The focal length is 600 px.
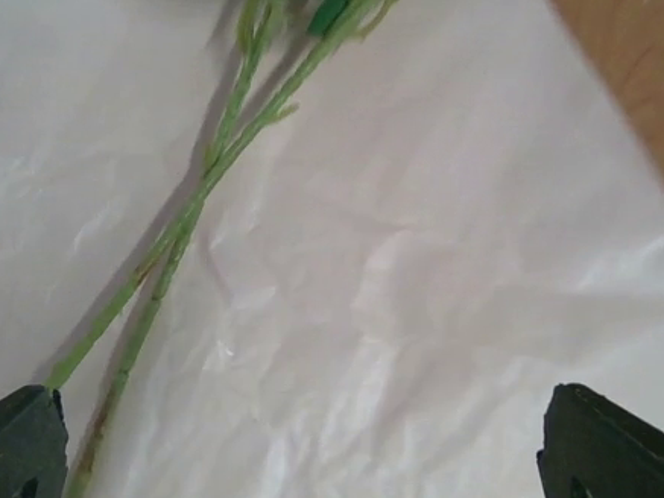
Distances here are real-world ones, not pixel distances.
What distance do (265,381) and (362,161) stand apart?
0.318 ft

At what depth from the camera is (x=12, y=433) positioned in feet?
0.26

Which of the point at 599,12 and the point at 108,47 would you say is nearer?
the point at 108,47

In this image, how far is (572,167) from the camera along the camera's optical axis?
26.0 cm

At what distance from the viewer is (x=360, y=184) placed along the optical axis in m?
0.25

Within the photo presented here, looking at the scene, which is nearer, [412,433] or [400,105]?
[412,433]

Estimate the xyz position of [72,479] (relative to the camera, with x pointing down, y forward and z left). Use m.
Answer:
(0.081, 0.208, 0.091)

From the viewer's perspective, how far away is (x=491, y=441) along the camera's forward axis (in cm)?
22.8

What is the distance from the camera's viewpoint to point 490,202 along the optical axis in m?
0.25

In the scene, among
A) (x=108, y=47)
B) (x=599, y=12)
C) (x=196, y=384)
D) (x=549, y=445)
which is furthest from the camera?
(x=599, y=12)

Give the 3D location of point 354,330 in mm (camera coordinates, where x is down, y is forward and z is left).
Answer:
(31, 231, -8)

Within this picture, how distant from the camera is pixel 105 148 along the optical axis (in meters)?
0.23

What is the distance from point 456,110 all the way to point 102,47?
0.15m

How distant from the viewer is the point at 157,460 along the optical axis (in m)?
0.21

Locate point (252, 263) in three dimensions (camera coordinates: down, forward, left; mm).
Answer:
(5, 232, 31)

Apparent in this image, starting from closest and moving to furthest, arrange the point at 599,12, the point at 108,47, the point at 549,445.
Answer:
the point at 549,445 → the point at 108,47 → the point at 599,12

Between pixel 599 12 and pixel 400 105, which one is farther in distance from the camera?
pixel 599 12

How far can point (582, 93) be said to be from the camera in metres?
0.27

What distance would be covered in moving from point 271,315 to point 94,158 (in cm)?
9.5

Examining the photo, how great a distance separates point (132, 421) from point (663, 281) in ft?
0.71

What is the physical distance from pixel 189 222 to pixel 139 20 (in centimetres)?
9.5

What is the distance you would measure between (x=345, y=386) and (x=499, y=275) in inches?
3.00

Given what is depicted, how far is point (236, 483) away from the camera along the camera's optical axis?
21.4cm
